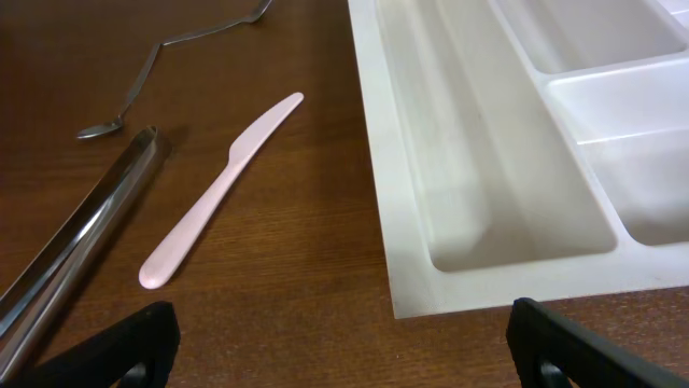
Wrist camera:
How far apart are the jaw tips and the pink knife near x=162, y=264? Roughly 16.7 cm.
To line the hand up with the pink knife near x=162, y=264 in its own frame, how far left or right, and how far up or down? 11.4 cm to the left and 6.2 cm down.
